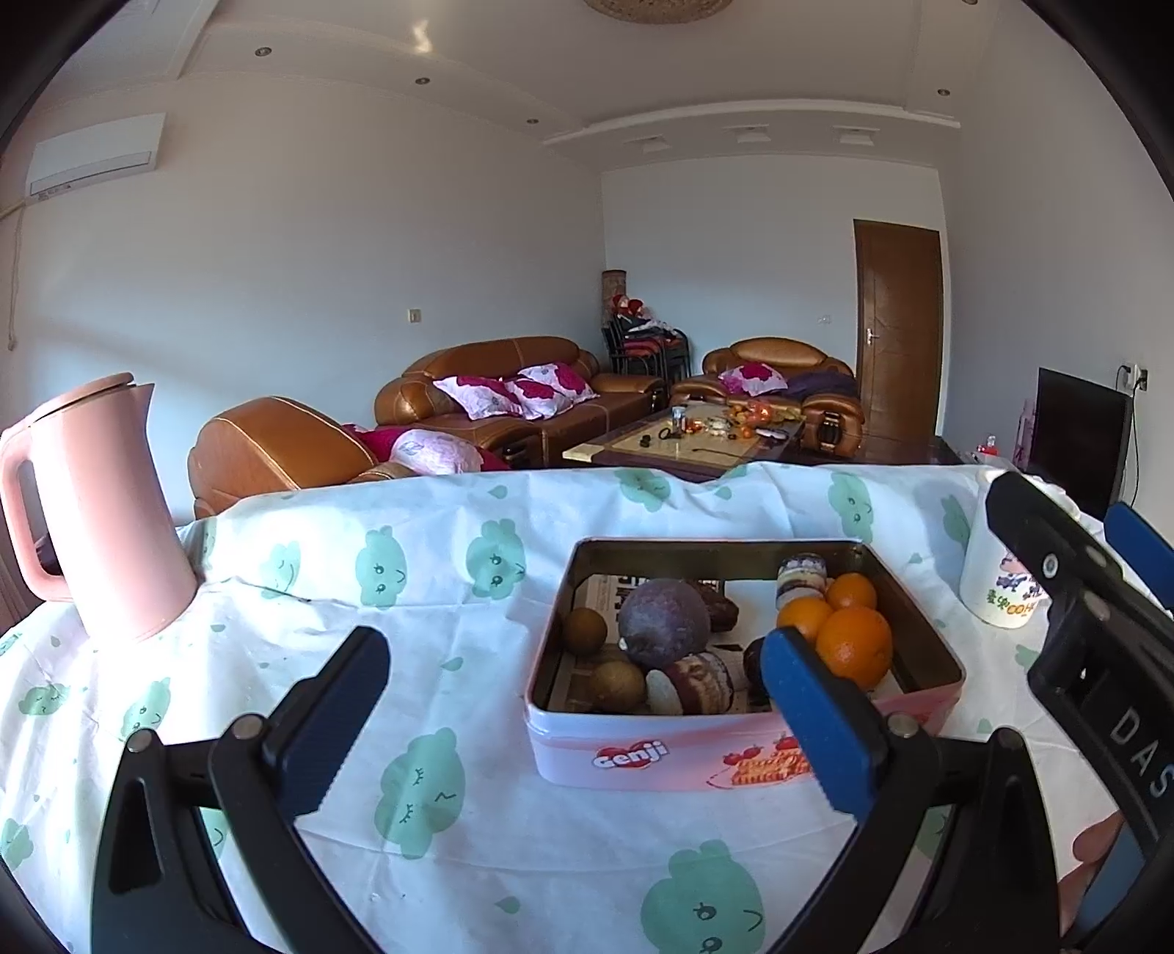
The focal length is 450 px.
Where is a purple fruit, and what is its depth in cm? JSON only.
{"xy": [662, 621], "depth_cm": 20.8}
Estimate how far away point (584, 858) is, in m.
0.134
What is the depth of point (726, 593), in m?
0.288
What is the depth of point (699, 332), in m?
4.131
